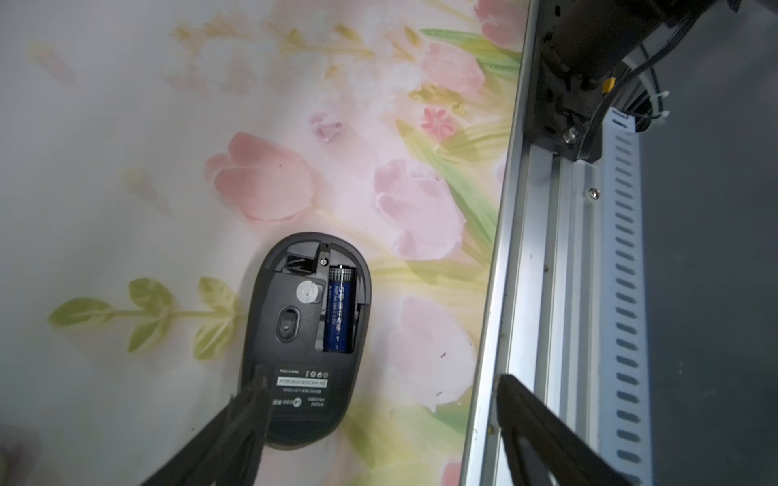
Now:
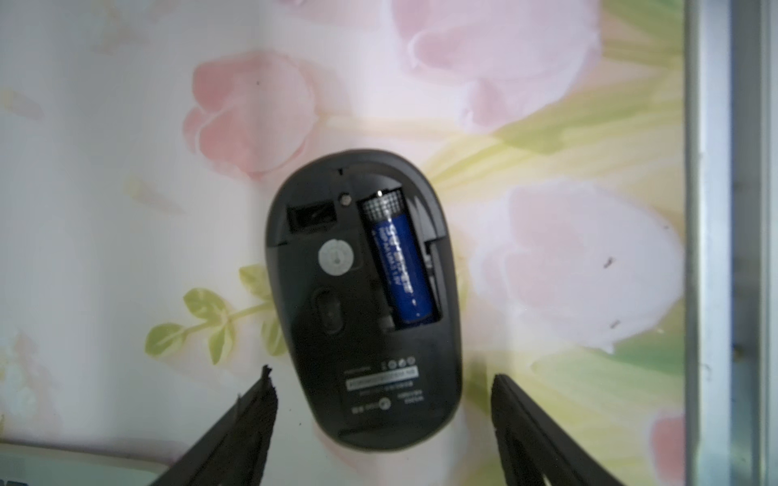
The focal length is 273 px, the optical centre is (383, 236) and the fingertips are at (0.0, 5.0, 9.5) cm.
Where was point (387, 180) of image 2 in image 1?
[349, 261]
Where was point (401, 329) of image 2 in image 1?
[326, 352]
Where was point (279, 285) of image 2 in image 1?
[263, 295]
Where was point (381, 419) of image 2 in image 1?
[290, 414]
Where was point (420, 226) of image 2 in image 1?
[358, 293]
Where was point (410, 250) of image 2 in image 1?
[348, 305]
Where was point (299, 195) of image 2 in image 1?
[296, 248]
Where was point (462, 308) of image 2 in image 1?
[363, 354]
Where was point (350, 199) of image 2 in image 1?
[326, 262]
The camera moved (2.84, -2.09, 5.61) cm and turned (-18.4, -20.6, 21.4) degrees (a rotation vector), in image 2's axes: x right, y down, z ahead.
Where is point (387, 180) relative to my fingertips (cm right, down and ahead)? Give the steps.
Match in image 1: (349, 261)
Lens distortion: small
With the camera's turn undone = (349, 261) rotated by (18.4, 20.6, -21.4) degrees = (442, 165)
Shift in x = 442 - 387 = 55 px
Pixels from centre = 442 - 383 = 59 px
Depth = (focal length * move right - pixels from centre * move ahead) / shift = (273 * 2.84 - 59 * 5.61) / 55 = (775.32 - 330.99) / 55 = 444.33 / 55 = 8.1 cm
Right of the camera ~ 0.1 cm
Down from the camera ~ -1.5 cm
From the fingertips = (right, down, depth) - fingertips = (0.1, -1.5, 8.1) - (0.0, 5.0, 9.5) = (0.1, -6.5, -1.4) cm
If I closed now, would that point be between the fingertips? no
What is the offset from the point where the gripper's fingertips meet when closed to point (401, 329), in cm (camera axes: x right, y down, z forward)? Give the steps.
Match in image 1: (326, 352)
Lens distortion: small
With the camera's turn undone = (326, 352) rotated by (18.4, 20.6, -21.4) degrees = (452, 254)
Shift in y = 254 - 329 = -75 px
Pixels from centre = 254 - 236 = 18 px
Depth = (focal length * move down - pixels from centre * move ahead) / shift = (273 * (-2.09) - 18 * 5.61) / (-75) = (-570.57 - 100.98) / (-75) = -671.55 / (-75) = 9.0 cm
Right of the camera ~ 0.6 cm
Down from the camera ~ 2.9 cm
From the fingertips = (right, down, depth) - fingertips = (0.6, 2.9, 9.0) - (0.0, 5.0, 9.5) = (0.6, -2.1, -0.5) cm
If I closed now, would that point be between the fingertips? no
